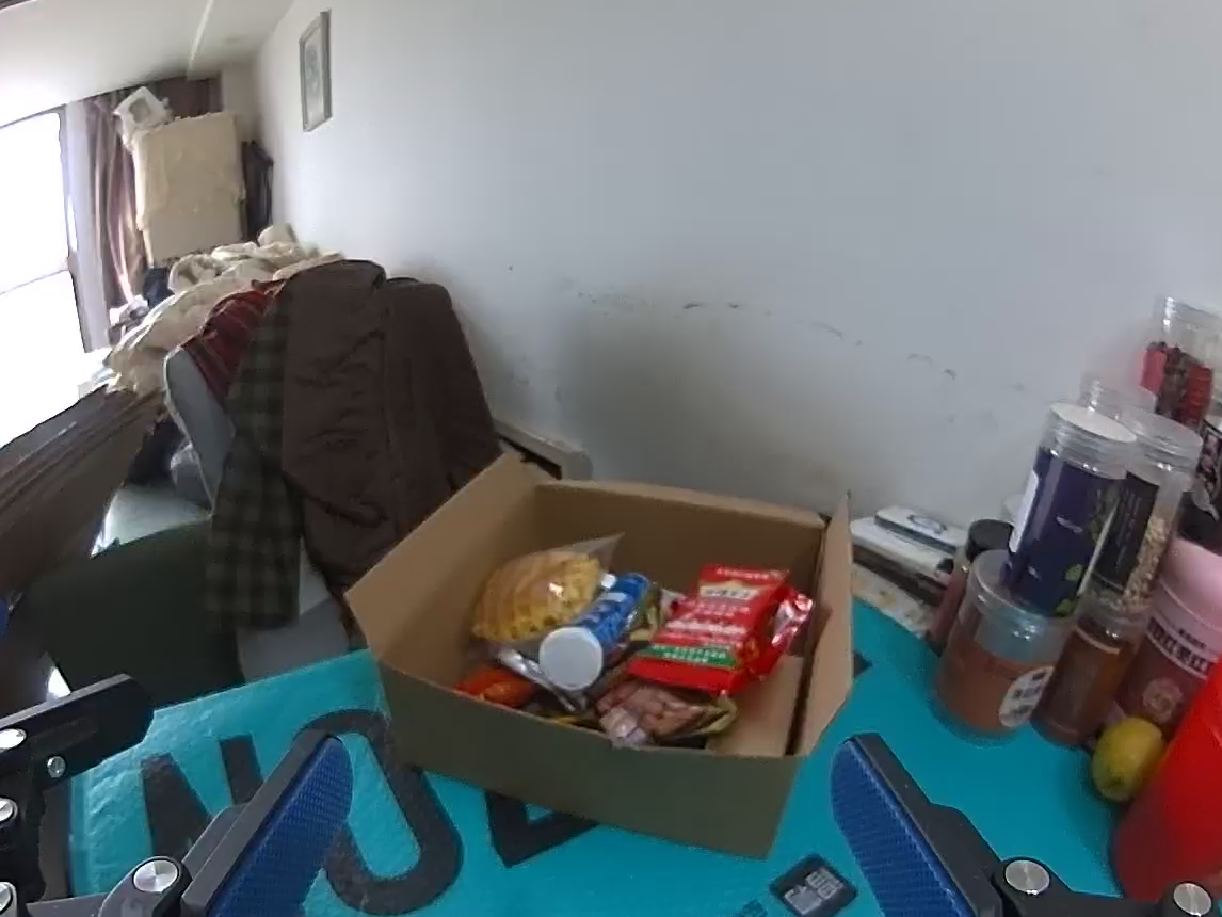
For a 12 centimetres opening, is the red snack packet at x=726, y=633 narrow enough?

yes

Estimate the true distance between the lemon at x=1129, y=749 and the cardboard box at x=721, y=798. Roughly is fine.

28 centimetres

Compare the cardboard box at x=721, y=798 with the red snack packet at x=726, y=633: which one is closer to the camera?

the cardboard box

